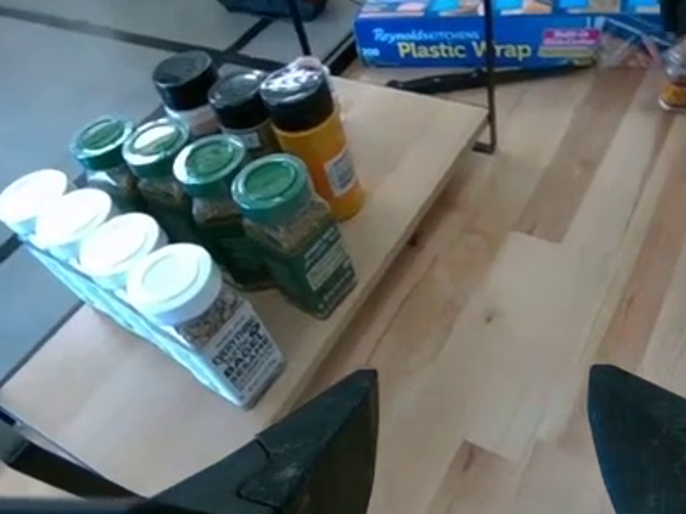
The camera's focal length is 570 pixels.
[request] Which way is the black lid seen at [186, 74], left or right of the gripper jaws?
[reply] left
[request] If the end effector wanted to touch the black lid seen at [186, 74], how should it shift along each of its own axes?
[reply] left by 18.0 cm, then up by 6.6 cm, then forward by 32.8 cm
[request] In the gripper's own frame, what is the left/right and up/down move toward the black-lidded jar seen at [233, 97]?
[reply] left by 14.2 cm, then up by 5.1 cm
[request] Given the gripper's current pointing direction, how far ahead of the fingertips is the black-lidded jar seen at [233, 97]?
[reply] 30.9 cm
